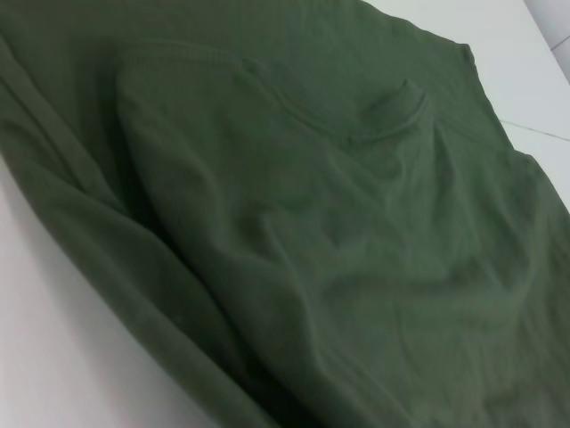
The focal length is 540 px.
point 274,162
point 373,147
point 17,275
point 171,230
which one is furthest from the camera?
point 373,147

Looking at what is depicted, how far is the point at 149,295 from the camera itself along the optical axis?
0.23m

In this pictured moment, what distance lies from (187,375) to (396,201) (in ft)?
0.70

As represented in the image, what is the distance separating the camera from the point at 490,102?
574 millimetres

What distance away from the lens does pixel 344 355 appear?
28.2 centimetres

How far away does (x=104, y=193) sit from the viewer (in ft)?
0.81

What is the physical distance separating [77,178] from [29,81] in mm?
52

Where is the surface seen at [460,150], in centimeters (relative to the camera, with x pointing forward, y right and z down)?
(47.3, 15.8, -5.8)

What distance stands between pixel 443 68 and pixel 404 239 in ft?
0.79

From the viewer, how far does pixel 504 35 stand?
724mm

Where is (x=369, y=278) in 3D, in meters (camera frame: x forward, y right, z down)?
(0.326, 0.054, 0.037)

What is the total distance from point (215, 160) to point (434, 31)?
0.38 m

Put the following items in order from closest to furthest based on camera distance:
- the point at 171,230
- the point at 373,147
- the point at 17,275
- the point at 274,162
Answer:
the point at 17,275, the point at 171,230, the point at 274,162, the point at 373,147

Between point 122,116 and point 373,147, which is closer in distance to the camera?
point 122,116

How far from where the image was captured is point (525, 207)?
1.623 ft

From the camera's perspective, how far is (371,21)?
48.9 cm

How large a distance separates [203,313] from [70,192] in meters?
0.08

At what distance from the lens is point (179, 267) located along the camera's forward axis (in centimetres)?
24.9

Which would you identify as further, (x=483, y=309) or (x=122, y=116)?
(x=483, y=309)

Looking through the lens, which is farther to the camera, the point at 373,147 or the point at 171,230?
the point at 373,147

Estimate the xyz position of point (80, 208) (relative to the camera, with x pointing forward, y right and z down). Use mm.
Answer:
(234, -85, -4)

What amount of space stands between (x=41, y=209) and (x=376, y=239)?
0.662ft

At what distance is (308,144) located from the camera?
1.158ft
